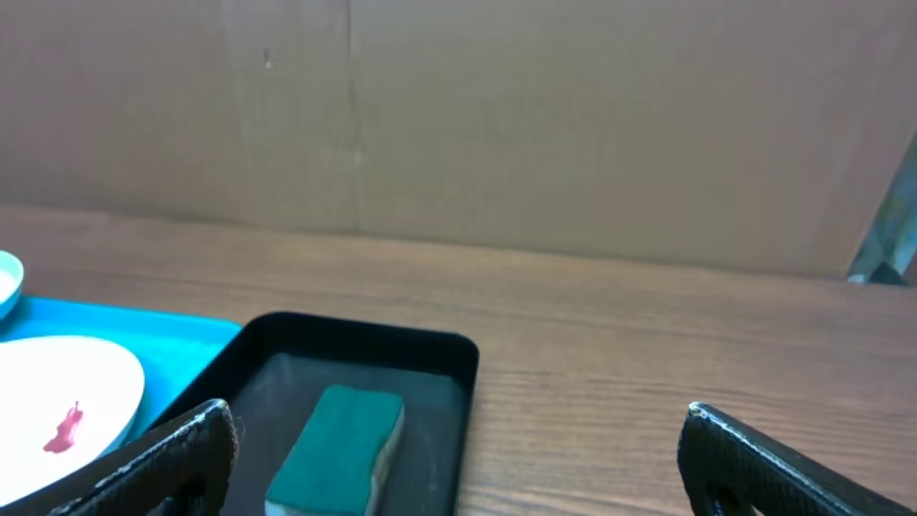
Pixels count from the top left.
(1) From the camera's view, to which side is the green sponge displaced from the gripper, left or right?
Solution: Left
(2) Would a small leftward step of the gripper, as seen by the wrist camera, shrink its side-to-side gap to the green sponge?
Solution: Yes
